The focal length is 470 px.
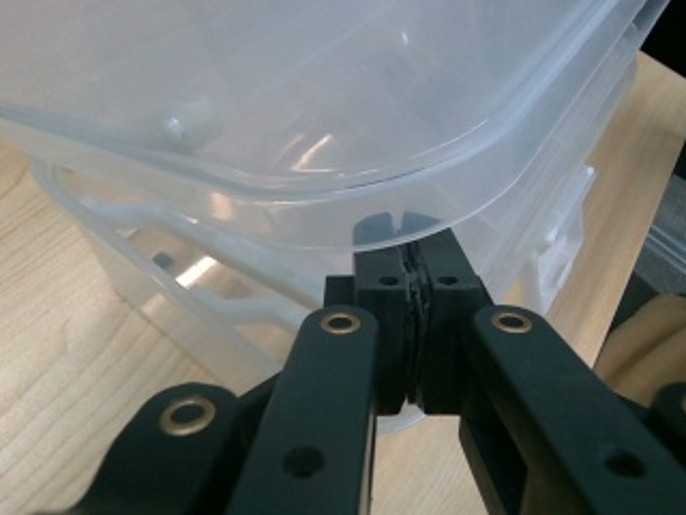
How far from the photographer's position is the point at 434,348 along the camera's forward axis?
0.085 m

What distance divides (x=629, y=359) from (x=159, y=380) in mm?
327

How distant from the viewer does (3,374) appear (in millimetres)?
234

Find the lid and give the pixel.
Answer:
(284,97)

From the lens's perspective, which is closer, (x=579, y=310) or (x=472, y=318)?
(x=472, y=318)

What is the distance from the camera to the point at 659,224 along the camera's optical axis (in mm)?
1242

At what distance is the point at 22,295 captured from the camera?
0.253 meters

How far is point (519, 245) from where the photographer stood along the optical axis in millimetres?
213

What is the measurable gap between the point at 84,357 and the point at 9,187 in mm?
119

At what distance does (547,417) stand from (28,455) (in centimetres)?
24.7

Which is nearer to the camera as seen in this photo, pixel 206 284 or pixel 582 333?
pixel 206 284

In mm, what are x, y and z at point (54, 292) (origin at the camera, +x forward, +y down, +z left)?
(257, 19, 156)

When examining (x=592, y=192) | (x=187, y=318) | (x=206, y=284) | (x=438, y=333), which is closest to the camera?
(x=438, y=333)

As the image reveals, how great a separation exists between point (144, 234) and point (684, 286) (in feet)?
4.369

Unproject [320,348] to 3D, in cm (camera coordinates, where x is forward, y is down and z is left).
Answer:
(7.0, 1.4, 0.3)

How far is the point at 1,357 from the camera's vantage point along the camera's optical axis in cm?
23.7

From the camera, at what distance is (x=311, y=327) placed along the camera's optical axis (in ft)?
0.247

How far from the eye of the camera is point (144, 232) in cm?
28.3
